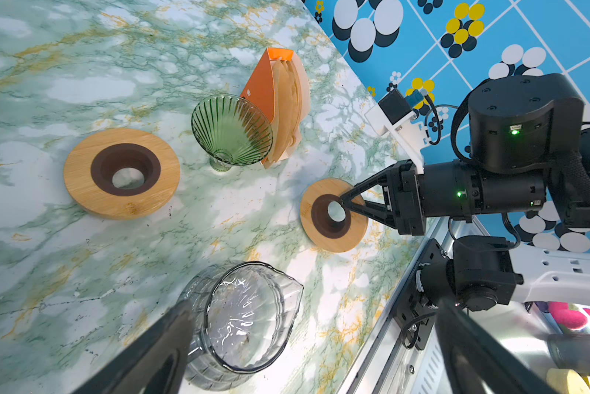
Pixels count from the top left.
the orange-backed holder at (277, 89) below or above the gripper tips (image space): above
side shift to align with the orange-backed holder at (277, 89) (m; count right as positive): -0.04
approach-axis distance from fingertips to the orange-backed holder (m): 0.28
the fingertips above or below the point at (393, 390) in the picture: above
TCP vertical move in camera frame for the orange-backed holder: up
